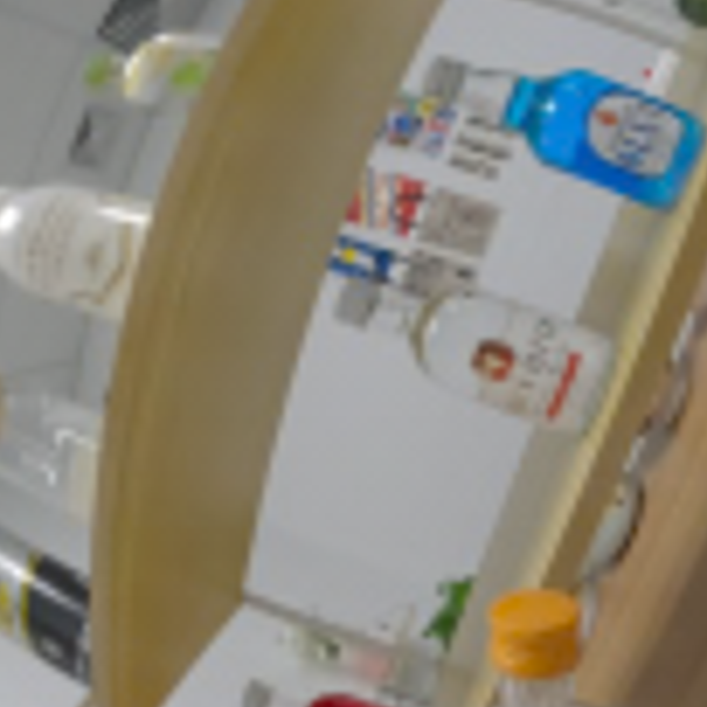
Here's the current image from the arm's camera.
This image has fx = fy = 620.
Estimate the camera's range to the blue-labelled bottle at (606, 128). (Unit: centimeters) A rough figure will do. I'd estimate 18 centimeters.
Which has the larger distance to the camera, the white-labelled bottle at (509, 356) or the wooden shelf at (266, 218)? It's the wooden shelf.
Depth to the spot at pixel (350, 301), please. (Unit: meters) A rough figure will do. It's roughly 0.22 meters from the lens.
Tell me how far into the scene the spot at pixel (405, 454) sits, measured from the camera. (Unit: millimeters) The spot at pixel (405, 454) sits about 2090 millimeters away.
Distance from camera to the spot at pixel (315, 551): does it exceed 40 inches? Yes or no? yes
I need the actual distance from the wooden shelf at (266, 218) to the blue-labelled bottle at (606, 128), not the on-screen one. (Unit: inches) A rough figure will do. They're about 6 inches apart.
